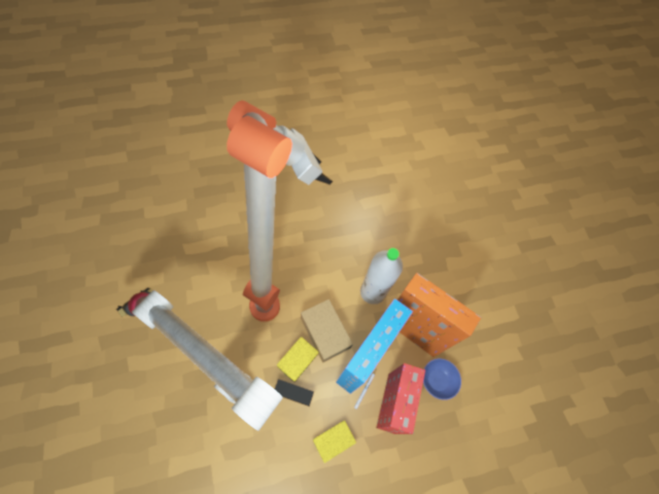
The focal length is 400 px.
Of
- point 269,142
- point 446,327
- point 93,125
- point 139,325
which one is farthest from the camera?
point 93,125

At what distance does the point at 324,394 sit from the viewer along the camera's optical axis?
1.191 m

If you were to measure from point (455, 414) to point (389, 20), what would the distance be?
1747 millimetres

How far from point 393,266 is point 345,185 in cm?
52.2

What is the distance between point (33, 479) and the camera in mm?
1051

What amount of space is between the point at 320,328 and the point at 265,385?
0.494m

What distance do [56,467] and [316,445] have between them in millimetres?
689

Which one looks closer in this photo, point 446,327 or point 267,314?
point 446,327

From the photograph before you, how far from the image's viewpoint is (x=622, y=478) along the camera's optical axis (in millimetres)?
1154

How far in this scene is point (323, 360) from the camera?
1.192 meters

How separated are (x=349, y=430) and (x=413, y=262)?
0.580 m

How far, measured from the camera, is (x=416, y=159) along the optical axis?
1.587m

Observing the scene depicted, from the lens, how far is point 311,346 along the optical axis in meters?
1.211

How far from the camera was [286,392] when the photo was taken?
1.154 metres

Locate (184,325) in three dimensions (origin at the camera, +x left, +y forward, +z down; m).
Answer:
(0.319, 0.889, 0.174)

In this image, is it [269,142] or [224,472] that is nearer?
[269,142]

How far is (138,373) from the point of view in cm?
117.9

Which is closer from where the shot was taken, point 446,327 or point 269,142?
point 269,142

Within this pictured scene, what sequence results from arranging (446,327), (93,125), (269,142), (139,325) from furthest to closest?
(93,125)
(139,325)
(446,327)
(269,142)

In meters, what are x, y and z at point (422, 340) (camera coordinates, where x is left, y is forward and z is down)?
(-0.279, 1.209, 0.279)

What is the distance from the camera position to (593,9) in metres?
2.082

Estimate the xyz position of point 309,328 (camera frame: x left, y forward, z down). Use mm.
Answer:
(60, 1206, 245)

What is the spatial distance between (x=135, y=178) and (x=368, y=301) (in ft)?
3.085
